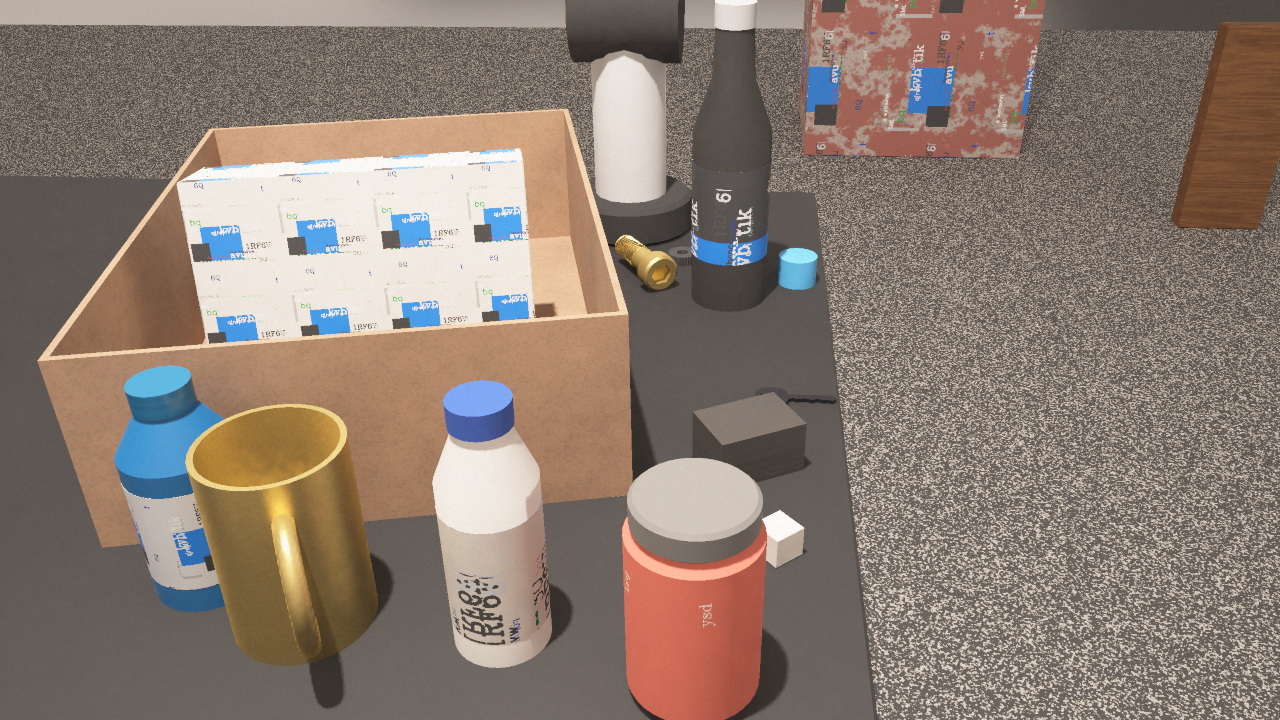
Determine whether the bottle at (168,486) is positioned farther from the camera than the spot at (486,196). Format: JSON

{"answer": false}

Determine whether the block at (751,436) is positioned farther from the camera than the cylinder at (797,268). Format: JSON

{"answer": false}

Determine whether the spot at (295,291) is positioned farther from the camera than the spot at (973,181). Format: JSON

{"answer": false}

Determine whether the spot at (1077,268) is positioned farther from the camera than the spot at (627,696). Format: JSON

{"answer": true}

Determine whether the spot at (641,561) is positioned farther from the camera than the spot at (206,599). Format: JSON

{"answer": false}

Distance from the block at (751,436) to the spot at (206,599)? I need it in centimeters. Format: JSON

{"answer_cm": 30.7}

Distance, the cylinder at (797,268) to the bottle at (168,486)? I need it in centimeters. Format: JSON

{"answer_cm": 51.6}

